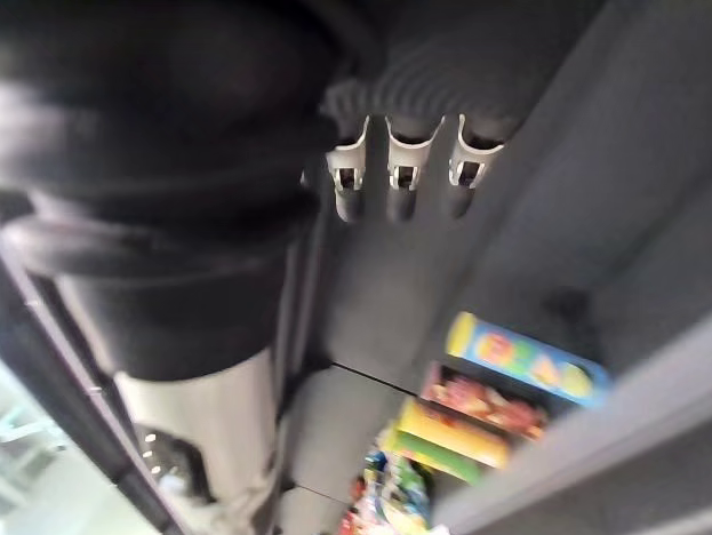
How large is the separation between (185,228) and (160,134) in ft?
0.056

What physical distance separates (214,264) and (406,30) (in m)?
0.055

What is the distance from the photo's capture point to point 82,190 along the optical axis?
0.170 ft

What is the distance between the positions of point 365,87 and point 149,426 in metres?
0.098

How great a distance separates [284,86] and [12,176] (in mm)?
44

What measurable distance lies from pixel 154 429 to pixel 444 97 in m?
0.108

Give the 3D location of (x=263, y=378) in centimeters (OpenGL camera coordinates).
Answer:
(-2.6, -3.1, -9.4)

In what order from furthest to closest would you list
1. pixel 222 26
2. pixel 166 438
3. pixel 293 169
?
pixel 166 438, pixel 293 169, pixel 222 26

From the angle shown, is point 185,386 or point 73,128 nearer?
point 73,128

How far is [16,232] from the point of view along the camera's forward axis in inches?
2.31

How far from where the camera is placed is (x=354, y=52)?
0.208ft

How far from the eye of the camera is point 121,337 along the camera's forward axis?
7.4 cm

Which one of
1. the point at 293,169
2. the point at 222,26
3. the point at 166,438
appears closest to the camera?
the point at 222,26

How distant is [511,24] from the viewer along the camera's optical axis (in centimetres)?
6.3

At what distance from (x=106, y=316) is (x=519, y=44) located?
97 millimetres

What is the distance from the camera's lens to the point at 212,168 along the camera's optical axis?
5.7cm

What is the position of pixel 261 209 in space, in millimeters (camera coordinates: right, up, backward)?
(-19, 11, -69)

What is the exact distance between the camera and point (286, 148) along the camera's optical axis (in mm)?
64

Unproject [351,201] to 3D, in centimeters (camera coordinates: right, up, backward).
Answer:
(-0.2, 3.3, -17.4)

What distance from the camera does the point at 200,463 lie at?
3.73 inches

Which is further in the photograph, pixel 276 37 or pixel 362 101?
pixel 362 101

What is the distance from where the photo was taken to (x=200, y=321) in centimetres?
7.7
